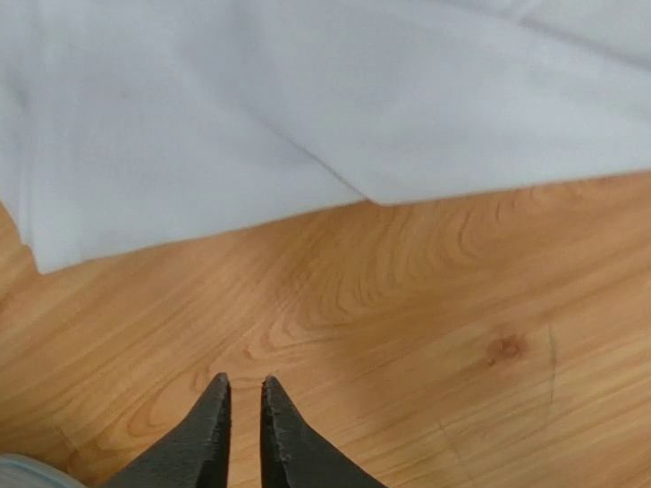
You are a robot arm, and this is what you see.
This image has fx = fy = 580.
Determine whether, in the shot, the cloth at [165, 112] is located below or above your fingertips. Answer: The cloth at [165, 112] appears above the fingertips in the shot.
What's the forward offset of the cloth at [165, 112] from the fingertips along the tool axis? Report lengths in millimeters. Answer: 115 millimeters more.
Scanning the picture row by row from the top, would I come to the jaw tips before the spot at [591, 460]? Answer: Yes.
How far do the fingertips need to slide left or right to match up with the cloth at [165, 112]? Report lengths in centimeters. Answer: 3.1 centimeters to the left, more or less.
